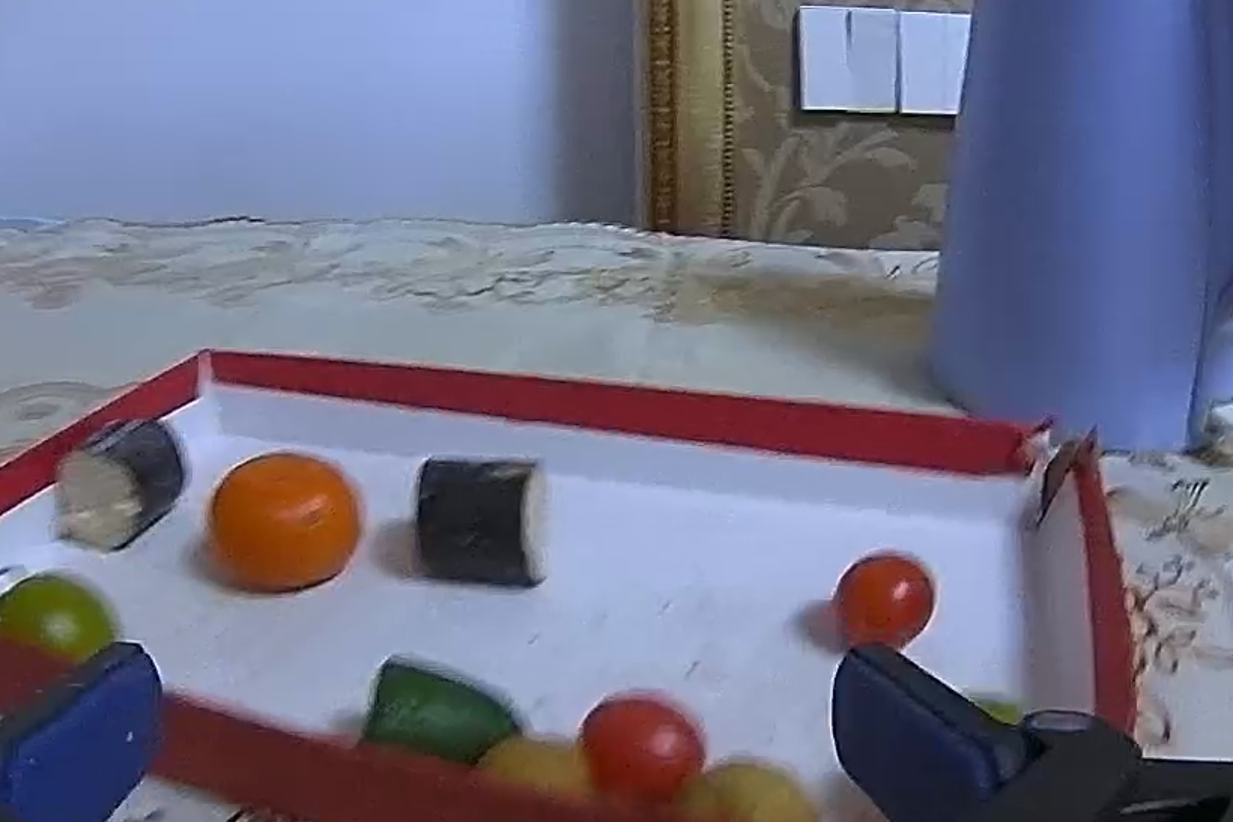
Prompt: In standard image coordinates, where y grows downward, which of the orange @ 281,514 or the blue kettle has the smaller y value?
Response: the blue kettle

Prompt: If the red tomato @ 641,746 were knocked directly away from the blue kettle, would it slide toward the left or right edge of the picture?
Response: left

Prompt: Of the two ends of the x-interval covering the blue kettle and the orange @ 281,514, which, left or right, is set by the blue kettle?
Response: right

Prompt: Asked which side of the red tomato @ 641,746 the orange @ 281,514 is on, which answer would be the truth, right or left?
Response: left

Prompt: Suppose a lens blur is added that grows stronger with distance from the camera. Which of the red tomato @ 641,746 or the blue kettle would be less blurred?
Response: the red tomato

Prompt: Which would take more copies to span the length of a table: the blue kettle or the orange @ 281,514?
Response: the orange

